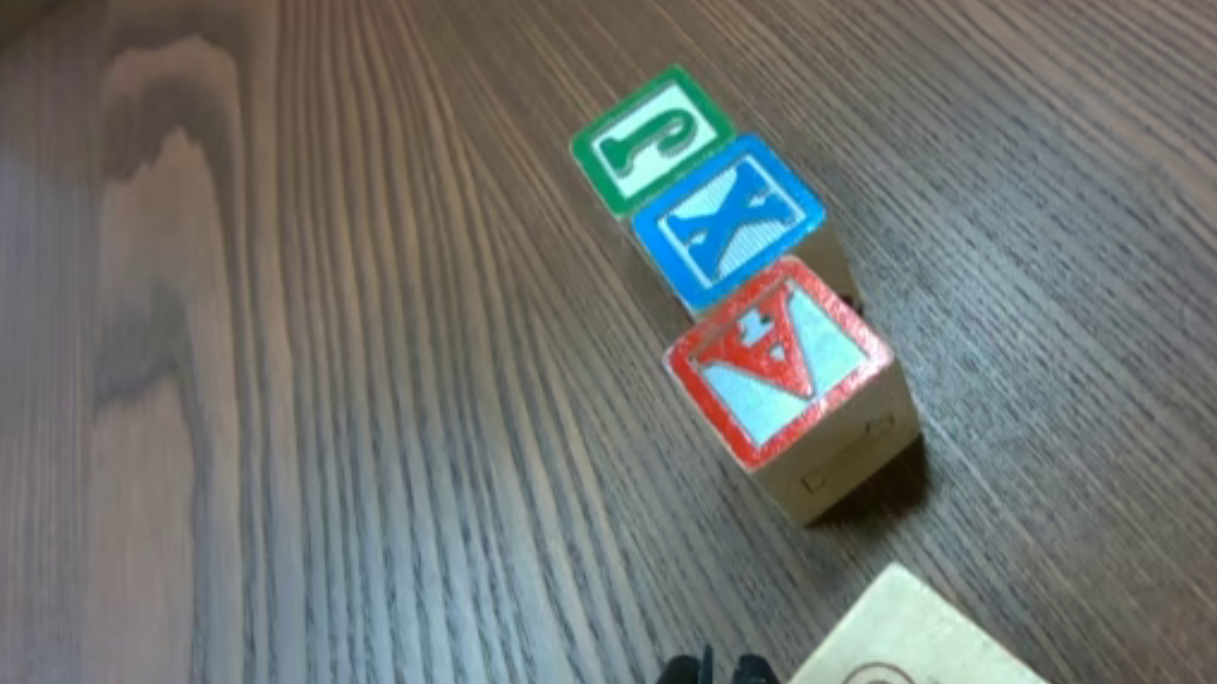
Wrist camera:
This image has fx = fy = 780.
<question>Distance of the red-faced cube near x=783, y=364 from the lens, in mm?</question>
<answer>Roughly 125 millimeters</answer>
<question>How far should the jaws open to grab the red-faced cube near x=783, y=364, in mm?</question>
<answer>Roughly 29 millimeters</answer>
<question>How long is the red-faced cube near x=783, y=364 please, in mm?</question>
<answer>Roughly 40 millimeters</answer>
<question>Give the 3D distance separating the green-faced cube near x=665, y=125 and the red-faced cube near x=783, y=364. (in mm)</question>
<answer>Roughly 64 millimeters</answer>
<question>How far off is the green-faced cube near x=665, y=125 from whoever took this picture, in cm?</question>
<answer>Roughly 16 centimeters</answer>
